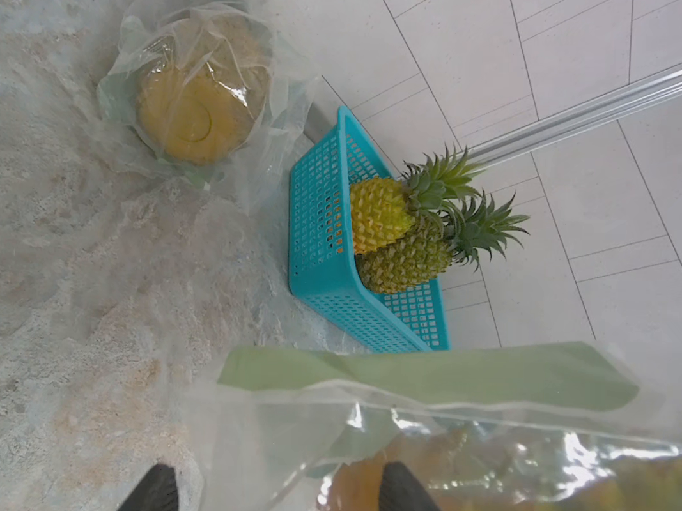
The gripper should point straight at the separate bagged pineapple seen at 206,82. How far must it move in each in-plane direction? Left 5.5 centimetres; up 3.8 centimetres
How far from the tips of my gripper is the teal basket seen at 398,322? 42.8 centimetres
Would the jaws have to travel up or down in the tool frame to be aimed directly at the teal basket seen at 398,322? Down
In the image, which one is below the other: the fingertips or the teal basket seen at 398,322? The fingertips
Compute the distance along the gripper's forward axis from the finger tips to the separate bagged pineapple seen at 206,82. 26.4 centimetres
